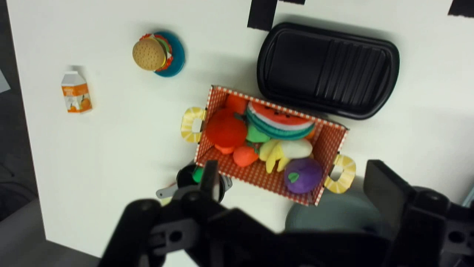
The object referred to as the juice carton is roughly 0.101 m long.
Side to side, the width of the purple toy seen at 304,175 is about 0.077 m.
The depth of the purple toy seen at 304,175 is 0.518 m.
Between the large red round toy seen at 227,127 and the juice carton, the greater distance from the camera belongs to the juice carton.
The grey plate and the red-checked basket differ in depth, and the closer of them is the red-checked basket.
